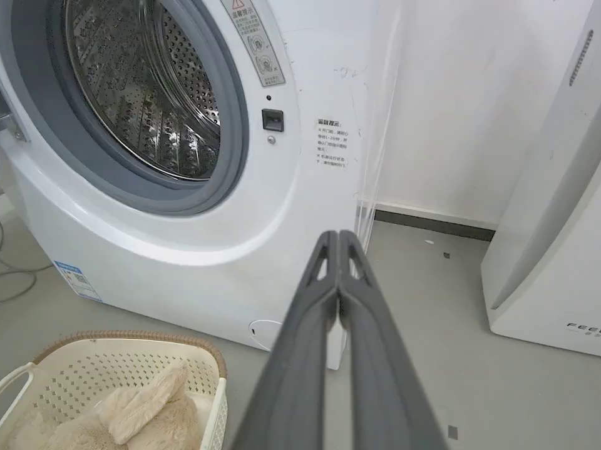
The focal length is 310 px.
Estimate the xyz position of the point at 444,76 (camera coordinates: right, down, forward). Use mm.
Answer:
(328, -341, 666)

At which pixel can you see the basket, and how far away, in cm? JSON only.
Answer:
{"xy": [120, 366], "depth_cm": 55.5}

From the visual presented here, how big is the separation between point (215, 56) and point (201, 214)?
0.220 meters

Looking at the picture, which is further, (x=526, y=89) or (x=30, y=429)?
(x=526, y=89)

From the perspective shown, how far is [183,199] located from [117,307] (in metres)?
0.444

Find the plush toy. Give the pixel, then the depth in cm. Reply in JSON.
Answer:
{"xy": [139, 406], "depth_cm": 42.5}

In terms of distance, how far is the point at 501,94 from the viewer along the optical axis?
2.103 feet

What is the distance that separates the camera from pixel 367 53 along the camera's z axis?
0.789ft

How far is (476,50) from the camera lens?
24.21 inches

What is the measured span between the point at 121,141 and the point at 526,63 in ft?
2.649

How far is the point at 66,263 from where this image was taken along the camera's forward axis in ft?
2.143

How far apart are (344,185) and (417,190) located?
61.5 centimetres

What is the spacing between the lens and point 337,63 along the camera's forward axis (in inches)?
9.95

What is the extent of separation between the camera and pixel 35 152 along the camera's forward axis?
1.639ft

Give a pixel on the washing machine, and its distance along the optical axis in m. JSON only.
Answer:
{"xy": [184, 249], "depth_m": 0.516}

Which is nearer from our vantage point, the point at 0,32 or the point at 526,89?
the point at 0,32

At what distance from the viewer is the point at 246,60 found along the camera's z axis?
0.981ft

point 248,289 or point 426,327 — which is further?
point 426,327

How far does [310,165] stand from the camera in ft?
1.047

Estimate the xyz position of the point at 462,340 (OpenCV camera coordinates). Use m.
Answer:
(0.349, 0.249, 0.627)
